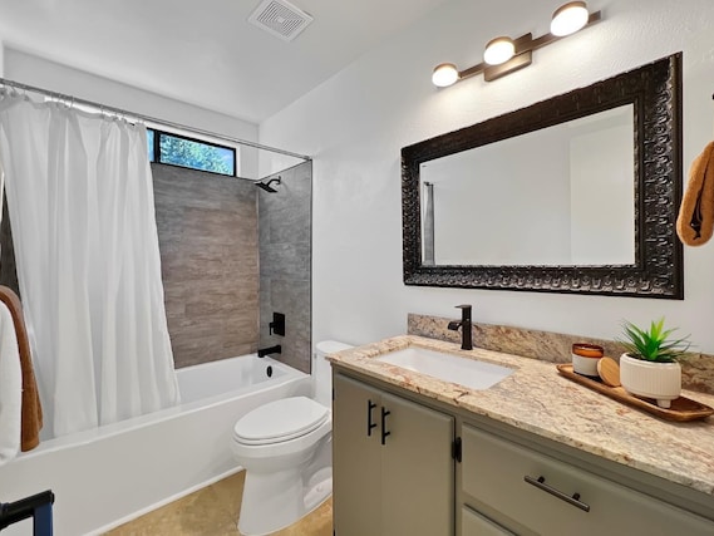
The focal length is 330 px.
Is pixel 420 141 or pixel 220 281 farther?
pixel 220 281

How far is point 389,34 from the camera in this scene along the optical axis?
6.19 ft

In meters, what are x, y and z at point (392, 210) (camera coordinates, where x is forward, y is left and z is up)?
(1.89, -0.20, 0.33)

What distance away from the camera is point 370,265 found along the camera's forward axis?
2027 millimetres

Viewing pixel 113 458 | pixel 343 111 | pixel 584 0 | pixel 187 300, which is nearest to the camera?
pixel 584 0

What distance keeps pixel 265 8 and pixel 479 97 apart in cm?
116

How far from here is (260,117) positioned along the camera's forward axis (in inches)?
116

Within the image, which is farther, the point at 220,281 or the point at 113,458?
the point at 220,281

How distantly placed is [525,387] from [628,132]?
3.09 feet

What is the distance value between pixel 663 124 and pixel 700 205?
1.62ft

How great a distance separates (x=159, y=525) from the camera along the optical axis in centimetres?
164

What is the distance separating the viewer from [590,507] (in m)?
0.74

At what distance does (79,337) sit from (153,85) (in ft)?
5.93

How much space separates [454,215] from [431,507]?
1.21 meters

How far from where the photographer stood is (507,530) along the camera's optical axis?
0.88 m

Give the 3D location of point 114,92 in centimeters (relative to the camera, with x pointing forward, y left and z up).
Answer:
(238, 171, 124)

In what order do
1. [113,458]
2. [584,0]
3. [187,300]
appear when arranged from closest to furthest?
[584,0] → [113,458] → [187,300]

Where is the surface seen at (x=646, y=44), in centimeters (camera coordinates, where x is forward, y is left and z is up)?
(110, -97, 75)

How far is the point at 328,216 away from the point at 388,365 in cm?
131

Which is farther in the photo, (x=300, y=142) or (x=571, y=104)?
(x=300, y=142)

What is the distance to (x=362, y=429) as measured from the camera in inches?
50.5

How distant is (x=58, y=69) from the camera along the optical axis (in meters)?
2.18

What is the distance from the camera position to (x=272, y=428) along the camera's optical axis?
166cm
